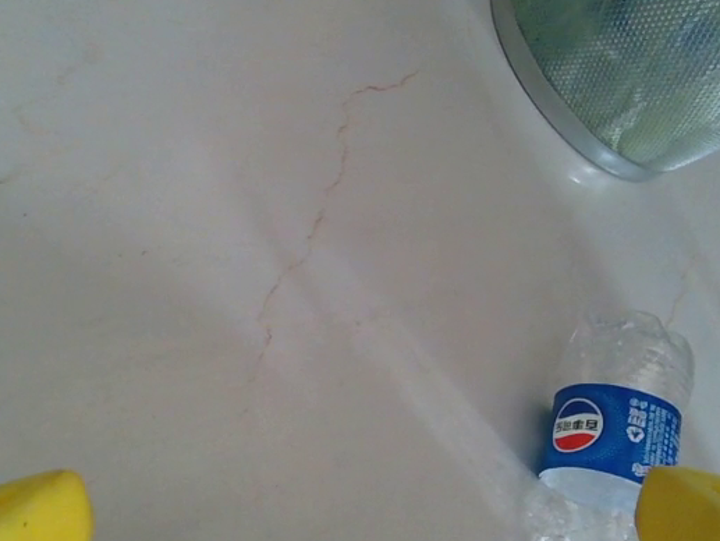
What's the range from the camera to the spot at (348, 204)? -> 10.4 in
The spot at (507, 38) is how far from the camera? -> 15.2 in
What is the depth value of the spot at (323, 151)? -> 10.6 in
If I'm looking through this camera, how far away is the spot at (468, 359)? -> 10.6 in
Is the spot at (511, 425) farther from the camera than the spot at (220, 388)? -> yes
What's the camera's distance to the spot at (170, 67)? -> 9.4 in
